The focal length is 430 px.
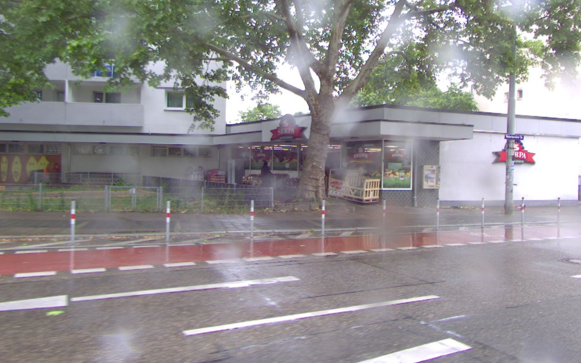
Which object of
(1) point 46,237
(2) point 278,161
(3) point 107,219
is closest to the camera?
(1) point 46,237

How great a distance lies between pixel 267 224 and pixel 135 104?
19977mm

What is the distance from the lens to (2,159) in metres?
27.2

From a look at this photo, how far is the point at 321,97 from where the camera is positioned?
1595 cm

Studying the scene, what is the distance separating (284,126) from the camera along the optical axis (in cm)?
2074

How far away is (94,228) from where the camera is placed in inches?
394

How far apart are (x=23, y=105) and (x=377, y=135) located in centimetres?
2235

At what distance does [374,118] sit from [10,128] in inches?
868

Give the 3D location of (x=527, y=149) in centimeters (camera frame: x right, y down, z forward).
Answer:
(1194, -158, 2219)

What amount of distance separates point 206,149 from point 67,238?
1971 centimetres

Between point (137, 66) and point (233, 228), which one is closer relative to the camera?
point (137, 66)

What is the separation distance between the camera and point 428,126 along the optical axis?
17.7 meters

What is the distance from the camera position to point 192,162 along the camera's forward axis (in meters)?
28.4

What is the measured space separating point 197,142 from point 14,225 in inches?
740

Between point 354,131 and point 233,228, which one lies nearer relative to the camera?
point 233,228

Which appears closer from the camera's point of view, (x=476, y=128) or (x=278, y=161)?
(x=476, y=128)

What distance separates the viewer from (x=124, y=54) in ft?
33.4

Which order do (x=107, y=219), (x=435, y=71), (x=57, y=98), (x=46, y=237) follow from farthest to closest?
(x=57, y=98)
(x=435, y=71)
(x=107, y=219)
(x=46, y=237)

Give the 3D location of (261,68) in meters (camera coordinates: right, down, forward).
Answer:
(-1.07, -3.96, 15.63)

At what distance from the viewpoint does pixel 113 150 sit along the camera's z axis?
92.4 feet

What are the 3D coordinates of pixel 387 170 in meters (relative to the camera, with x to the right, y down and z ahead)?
(4.32, -0.50, 19.38)

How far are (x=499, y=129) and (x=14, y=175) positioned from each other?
2888 centimetres

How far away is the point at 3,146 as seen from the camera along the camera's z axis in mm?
27417
